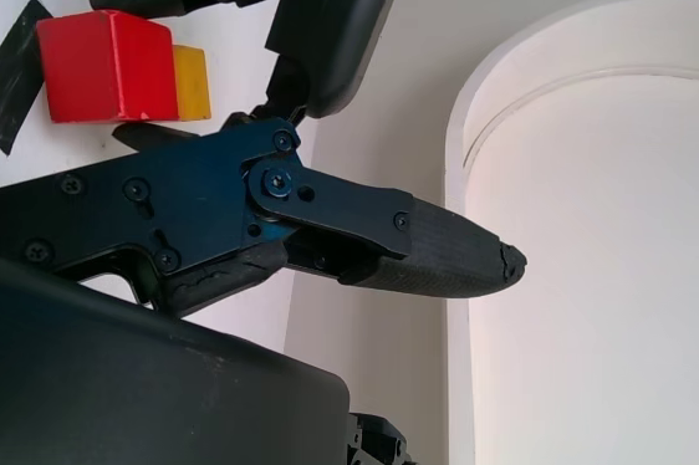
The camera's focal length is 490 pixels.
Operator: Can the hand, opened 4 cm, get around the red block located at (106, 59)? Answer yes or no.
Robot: no
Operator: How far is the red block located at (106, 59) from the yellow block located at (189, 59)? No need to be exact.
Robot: 8 cm
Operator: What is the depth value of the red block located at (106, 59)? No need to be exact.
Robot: 24 cm
